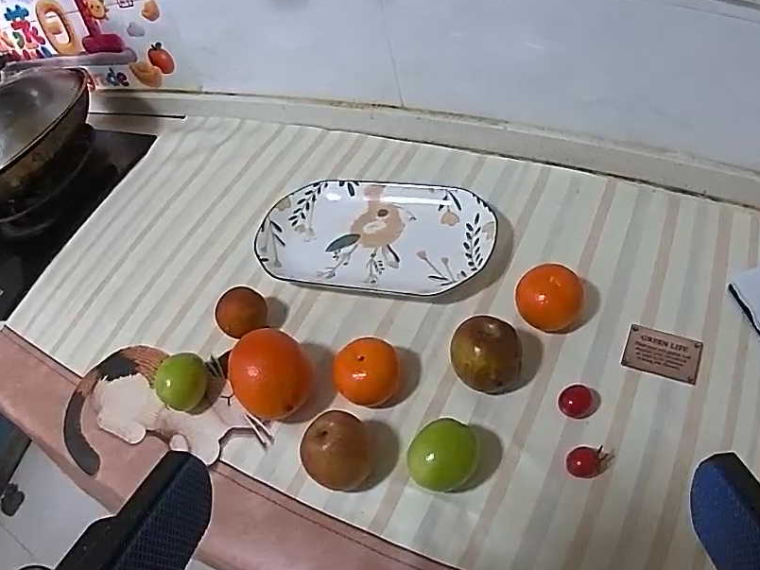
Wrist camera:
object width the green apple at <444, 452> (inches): 2
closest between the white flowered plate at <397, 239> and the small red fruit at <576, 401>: small red fruit
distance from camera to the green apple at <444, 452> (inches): 18
